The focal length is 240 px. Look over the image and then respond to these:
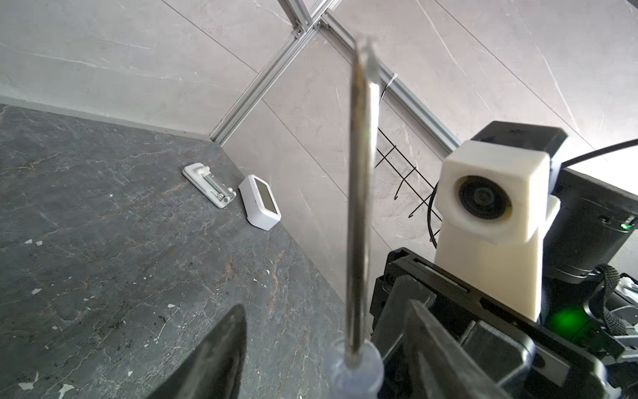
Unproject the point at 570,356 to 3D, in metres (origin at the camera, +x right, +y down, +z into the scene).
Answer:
(0.103, 0.060, 0.099)

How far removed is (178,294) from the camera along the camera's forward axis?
34.5 cm

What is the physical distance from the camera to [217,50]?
54.6 cm

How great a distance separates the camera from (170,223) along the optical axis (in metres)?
0.415

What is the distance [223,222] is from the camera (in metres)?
0.517

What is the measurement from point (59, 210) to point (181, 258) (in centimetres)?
14.9

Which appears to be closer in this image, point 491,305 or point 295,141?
point 491,305

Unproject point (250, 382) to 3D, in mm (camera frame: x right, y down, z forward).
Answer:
(-91, 227, 341)

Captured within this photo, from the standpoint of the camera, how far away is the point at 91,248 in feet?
0.992

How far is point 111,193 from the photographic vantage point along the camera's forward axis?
37.0 cm

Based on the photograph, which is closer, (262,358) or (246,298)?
(262,358)

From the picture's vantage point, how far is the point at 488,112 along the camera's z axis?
0.608 meters

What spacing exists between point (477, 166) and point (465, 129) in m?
0.644

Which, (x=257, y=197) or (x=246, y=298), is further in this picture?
(x=257, y=197)

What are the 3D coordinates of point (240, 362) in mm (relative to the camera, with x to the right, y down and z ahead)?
(-27, 52, 87)

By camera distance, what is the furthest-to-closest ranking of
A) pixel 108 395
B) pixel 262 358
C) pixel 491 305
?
pixel 262 358, pixel 108 395, pixel 491 305

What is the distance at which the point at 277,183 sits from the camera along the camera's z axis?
0.764 metres

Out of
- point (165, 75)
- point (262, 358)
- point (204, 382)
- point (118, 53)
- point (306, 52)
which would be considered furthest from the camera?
point (306, 52)

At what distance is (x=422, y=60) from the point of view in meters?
0.628

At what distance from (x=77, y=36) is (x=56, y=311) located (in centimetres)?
36.3

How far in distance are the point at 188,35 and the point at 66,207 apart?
1.176ft

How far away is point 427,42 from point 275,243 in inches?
25.19

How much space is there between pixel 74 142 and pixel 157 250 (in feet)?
0.681
